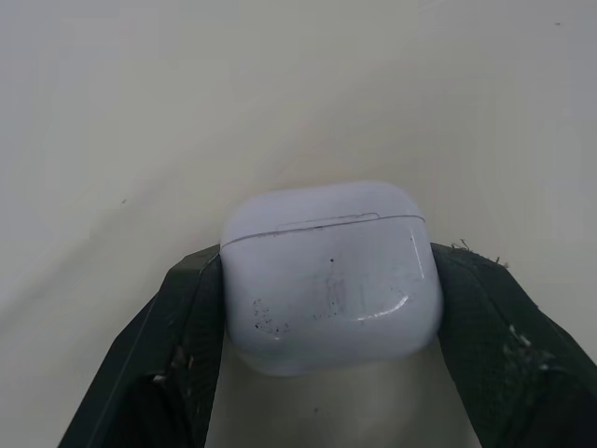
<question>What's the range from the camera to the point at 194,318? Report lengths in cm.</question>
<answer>Around 6.8 cm.</answer>
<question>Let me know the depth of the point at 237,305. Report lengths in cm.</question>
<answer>Around 8.1 cm.</answer>
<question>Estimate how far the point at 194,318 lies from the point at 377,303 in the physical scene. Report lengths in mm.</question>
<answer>~37 mm</answer>
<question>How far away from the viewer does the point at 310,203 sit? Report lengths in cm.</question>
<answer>Approximately 8.7 cm.</answer>
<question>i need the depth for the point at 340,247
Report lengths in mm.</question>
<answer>Looks like 81 mm.</answer>
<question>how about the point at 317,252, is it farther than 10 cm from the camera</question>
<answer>no</answer>
